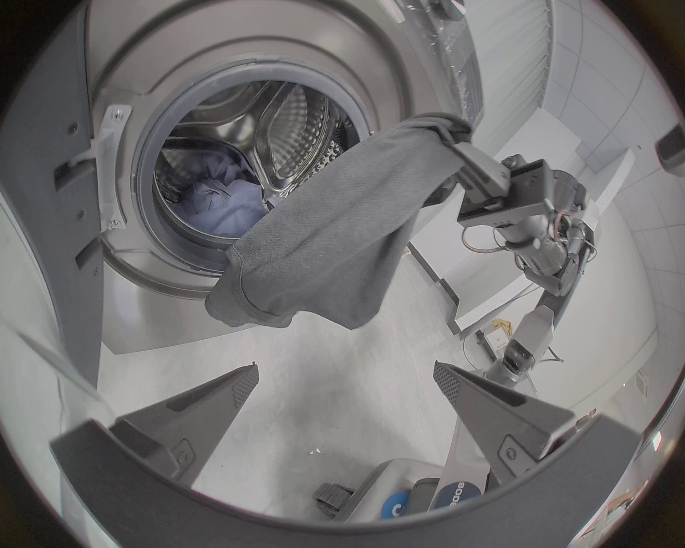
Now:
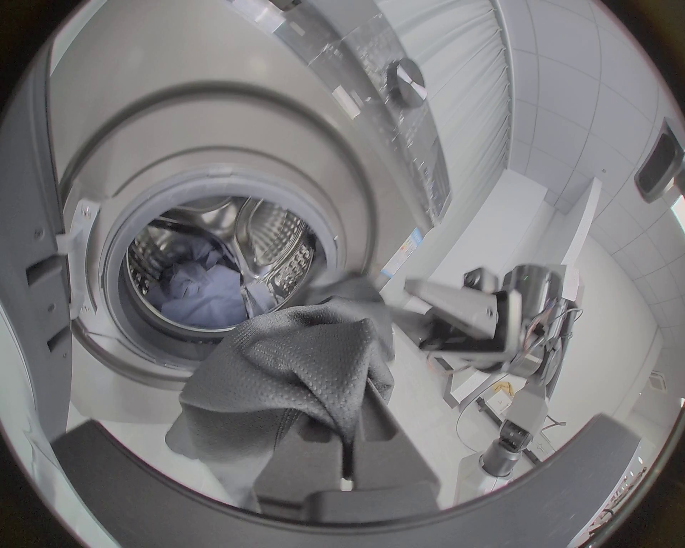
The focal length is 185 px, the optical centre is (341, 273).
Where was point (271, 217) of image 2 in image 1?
[289, 123]
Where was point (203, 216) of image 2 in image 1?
[219, 130]
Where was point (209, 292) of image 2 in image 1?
[234, 202]
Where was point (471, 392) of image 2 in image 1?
[473, 323]
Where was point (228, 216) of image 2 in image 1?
[245, 128]
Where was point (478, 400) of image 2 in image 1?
[478, 333]
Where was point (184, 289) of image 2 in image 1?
[208, 202]
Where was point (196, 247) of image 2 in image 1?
[212, 165]
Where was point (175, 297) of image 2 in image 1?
[198, 212]
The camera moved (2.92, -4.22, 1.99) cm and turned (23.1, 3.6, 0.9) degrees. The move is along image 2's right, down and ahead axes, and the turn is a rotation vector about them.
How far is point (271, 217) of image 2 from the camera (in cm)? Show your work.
Same point in image 1: (289, 123)
Lens distortion: too large to triangulate
Estimated depth: about 48.4 cm
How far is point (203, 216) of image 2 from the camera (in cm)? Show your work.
Same point in image 1: (219, 130)
Lens distortion: too large to triangulate
Estimated depth: about 36.5 cm
